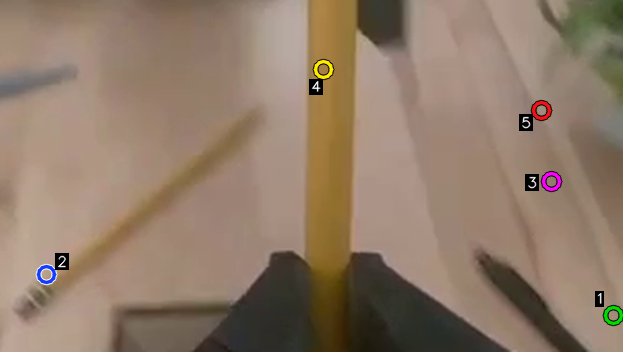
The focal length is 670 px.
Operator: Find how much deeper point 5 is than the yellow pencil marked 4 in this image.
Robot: 328 mm
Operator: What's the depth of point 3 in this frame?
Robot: 394 mm
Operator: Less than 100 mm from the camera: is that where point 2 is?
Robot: No
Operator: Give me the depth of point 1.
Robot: 348 mm
